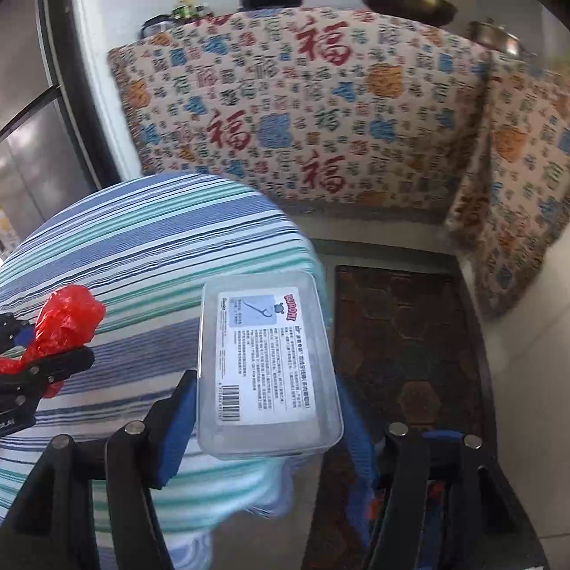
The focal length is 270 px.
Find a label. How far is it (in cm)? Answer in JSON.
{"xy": [264, 376], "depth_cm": 13.0}
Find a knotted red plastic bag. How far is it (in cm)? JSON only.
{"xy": [69, 317], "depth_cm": 16.3}
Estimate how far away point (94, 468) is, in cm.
5.8
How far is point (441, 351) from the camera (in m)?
0.691
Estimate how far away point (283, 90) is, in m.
0.511
